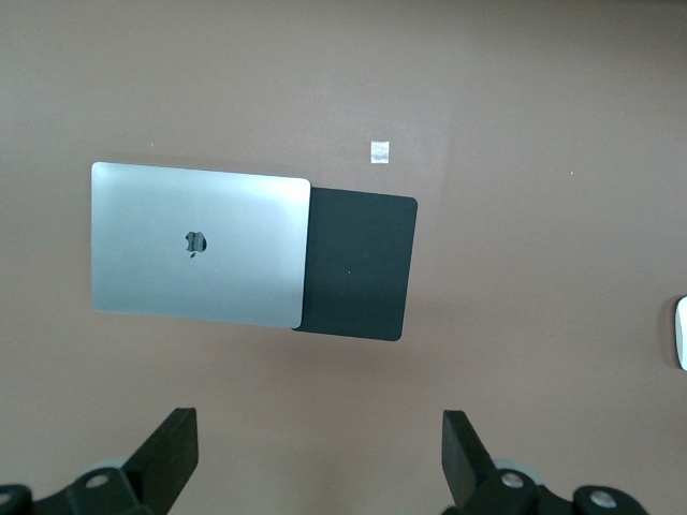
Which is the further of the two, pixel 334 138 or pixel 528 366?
pixel 528 366

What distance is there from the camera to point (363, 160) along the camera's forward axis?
22.44 inches

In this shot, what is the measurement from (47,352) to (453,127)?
0.674 metres

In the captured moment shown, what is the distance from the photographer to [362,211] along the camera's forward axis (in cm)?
57.9

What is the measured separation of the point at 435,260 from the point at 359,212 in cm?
12.6

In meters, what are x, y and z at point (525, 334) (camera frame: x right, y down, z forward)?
(0.258, 0.104, 0.598)

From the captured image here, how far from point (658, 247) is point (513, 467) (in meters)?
0.375

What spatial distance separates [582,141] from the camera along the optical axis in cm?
56.0

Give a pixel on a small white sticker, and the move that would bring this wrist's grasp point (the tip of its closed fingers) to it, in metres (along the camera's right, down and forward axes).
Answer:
[379, 151], offset (0.055, -0.213, 0.403)

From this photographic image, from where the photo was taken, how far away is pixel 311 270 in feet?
1.939

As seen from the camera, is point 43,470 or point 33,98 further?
point 43,470

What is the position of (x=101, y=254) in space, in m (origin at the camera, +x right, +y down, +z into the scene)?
(-0.349, -0.011, 0.587)

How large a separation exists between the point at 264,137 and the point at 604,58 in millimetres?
465

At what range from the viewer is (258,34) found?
0.550 m

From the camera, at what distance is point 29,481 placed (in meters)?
0.645

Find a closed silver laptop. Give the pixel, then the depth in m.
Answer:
[199, 246], 0.580 m

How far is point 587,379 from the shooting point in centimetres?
60.6

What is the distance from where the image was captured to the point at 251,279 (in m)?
0.585

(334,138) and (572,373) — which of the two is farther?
(572,373)
